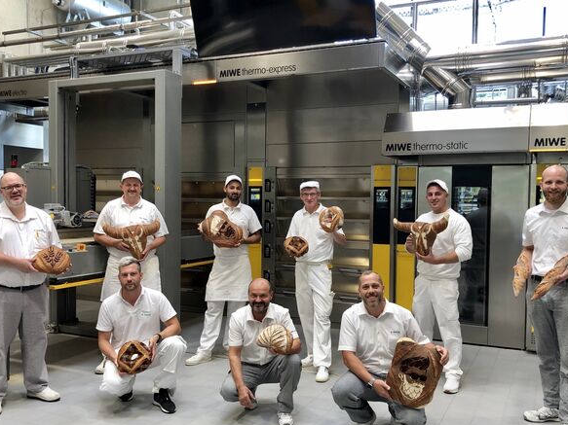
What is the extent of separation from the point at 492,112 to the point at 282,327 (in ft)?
11.0

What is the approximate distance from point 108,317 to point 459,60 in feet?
13.6

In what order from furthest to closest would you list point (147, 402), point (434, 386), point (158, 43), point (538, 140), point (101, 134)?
1. point (101, 134)
2. point (158, 43)
3. point (538, 140)
4. point (147, 402)
5. point (434, 386)

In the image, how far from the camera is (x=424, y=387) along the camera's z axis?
3072mm

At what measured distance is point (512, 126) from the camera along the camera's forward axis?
5308mm

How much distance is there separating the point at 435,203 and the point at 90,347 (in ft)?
12.0

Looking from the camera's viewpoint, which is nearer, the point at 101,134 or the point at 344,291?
the point at 344,291

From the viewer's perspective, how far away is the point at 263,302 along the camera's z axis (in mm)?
3553

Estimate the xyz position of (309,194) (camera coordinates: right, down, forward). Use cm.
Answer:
(24, -17, 506)

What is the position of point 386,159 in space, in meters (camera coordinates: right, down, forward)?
(1.20, -0.63, 6.42)

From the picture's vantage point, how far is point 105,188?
27.3 ft

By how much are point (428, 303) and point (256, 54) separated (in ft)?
10.1

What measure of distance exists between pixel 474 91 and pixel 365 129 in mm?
1293

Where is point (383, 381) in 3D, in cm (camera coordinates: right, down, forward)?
(58, 98, 313)

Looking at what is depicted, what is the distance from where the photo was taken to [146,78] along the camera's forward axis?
529 centimetres

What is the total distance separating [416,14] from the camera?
8018 mm

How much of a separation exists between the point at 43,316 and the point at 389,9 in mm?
4193

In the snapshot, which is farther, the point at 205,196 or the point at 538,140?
the point at 205,196

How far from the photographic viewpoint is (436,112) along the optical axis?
5670 mm

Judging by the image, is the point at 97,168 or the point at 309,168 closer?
the point at 309,168

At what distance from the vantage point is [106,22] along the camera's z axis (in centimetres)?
928

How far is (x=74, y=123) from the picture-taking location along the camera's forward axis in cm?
600

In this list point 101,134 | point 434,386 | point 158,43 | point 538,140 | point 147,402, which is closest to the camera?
point 434,386
